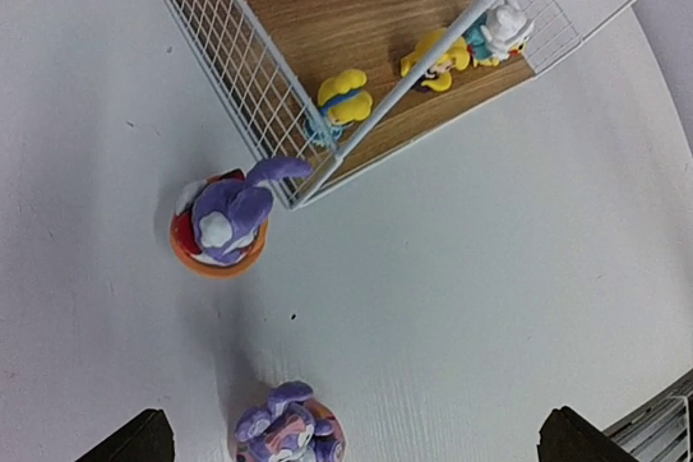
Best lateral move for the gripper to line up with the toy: left.
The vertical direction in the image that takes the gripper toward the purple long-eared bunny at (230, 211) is up.
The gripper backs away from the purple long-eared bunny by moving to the right.
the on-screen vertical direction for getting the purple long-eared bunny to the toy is down
